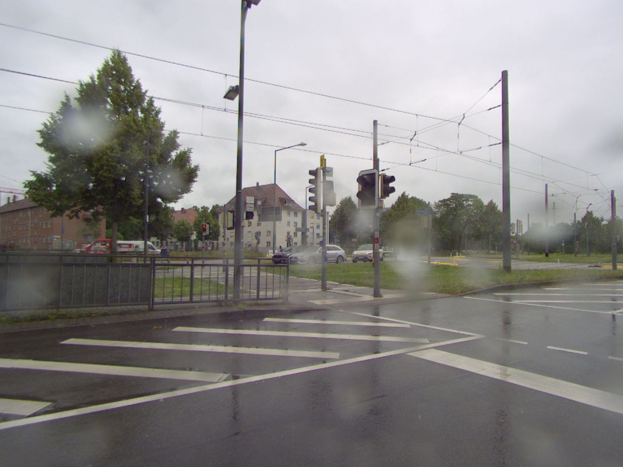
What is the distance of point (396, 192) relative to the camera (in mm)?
78359

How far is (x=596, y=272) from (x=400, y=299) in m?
10.3

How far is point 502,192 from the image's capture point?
55.1 ft

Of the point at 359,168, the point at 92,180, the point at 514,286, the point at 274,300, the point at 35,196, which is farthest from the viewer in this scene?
the point at 92,180

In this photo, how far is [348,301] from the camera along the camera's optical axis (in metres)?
8.58

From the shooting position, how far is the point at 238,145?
8066 millimetres

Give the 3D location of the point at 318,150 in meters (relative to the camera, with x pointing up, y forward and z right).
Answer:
(2.53, 12.41, 0.25)

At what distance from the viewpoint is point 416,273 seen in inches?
669

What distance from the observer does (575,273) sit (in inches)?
558

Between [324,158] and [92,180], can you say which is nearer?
[324,158]

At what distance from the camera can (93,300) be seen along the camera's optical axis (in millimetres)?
6622

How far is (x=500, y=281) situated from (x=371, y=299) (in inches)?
188

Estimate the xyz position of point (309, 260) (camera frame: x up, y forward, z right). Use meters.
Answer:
(-1.73, 25.96, -0.10)

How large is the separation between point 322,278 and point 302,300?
5.90m

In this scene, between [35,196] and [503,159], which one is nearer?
[503,159]

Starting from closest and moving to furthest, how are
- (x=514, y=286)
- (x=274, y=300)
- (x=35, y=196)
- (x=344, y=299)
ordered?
(x=274, y=300) < (x=344, y=299) < (x=514, y=286) < (x=35, y=196)

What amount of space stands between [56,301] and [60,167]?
84.0 ft

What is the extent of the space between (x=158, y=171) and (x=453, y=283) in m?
25.2

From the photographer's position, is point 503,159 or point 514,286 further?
point 503,159

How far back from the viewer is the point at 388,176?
9891 millimetres

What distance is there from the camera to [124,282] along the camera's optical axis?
6892mm

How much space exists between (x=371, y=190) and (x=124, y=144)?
72.7ft

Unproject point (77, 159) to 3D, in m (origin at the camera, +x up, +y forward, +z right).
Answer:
(4.96, 26.95, -16.20)
